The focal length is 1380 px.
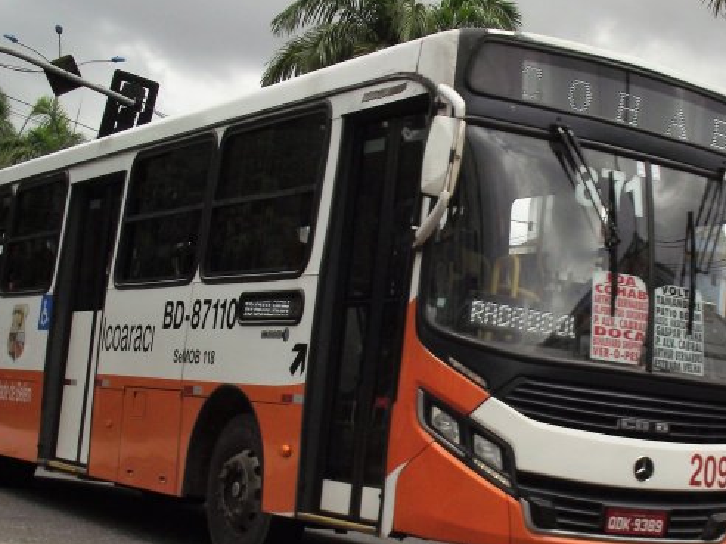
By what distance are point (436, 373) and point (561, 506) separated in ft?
3.16

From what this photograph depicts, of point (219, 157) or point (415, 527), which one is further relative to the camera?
point (219, 157)

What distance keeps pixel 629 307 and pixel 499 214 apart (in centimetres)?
89

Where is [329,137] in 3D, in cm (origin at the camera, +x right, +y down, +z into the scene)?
(-21, -84, 868)

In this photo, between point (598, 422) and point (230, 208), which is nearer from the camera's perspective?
point (598, 422)

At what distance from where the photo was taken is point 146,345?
10578 millimetres

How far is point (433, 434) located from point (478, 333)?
23.1 inches

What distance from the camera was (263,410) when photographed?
8.82m

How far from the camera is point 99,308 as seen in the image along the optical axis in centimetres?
1165

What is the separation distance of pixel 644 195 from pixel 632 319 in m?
0.74

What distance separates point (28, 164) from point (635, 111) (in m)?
7.70

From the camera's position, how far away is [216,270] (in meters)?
9.73

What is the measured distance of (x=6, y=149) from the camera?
4706 cm

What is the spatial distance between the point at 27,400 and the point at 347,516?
5670 millimetres

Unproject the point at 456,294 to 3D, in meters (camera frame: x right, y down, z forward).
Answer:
(0.51, 0.12, 7.44)

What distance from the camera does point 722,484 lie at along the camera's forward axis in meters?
7.81

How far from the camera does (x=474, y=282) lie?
7.42 m

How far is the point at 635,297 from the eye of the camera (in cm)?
763

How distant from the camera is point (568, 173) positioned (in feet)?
25.1

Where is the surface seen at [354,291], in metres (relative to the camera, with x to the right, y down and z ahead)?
(-0.05, 0.12, 8.30)
